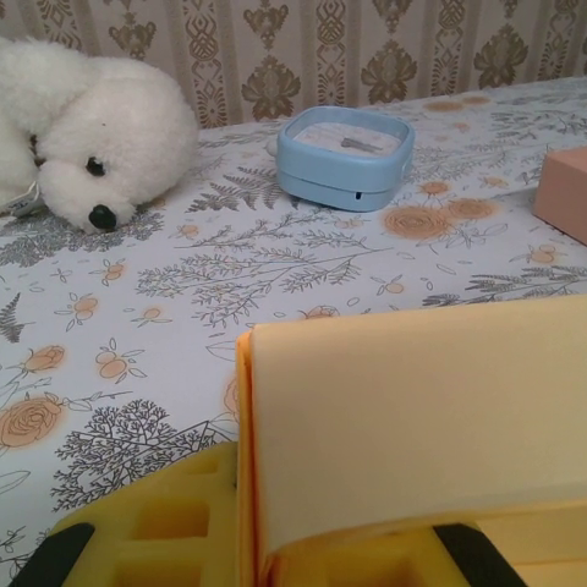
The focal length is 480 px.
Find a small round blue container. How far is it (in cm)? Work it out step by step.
Pixel: (338, 180)
Edges: (277, 150), (408, 166)
Span in pixels = √((408 − 277)² + (166 − 150)²) = 132 px
Real span ≈ 9.1 cm
Depth = focal length × real span / span in pixels = 480 × 9.1 / 132 = 33.1 cm
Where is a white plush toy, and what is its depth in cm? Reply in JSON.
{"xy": [109, 125], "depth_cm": 30.1}
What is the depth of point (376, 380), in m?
0.07
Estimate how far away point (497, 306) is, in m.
0.08
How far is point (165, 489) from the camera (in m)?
0.07
